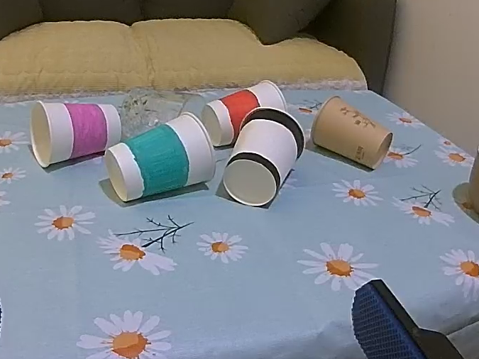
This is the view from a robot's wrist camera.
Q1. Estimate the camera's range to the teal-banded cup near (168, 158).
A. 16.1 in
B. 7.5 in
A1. A. 16.1 in

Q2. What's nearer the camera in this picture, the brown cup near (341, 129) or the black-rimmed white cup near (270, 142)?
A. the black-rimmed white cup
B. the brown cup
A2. A. the black-rimmed white cup

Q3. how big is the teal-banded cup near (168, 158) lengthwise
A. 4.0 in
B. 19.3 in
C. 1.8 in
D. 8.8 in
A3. A. 4.0 in

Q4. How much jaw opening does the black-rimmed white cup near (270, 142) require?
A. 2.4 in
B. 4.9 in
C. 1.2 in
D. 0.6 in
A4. A. 2.4 in

